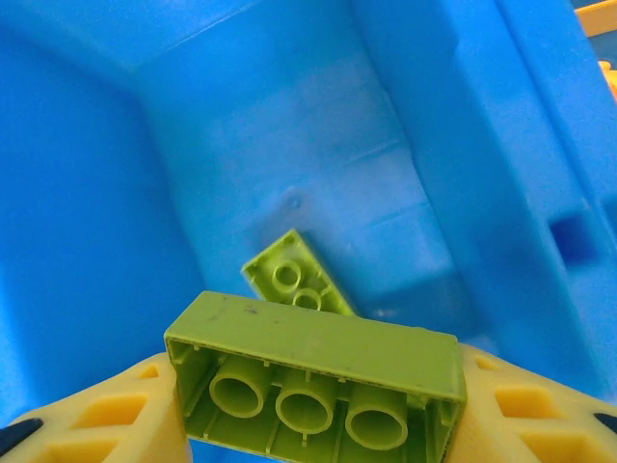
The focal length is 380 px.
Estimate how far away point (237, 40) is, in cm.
20.1
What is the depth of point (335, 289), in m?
0.17
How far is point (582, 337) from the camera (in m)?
0.07
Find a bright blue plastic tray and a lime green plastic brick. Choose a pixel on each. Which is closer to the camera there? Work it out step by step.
Bright blue plastic tray: pixel (434, 145), depth ≈ 13.2 cm
Lime green plastic brick: pixel (290, 383), depth ≈ 8.8 cm
Depths: 8.8 < 13.2
Closer: lime green plastic brick
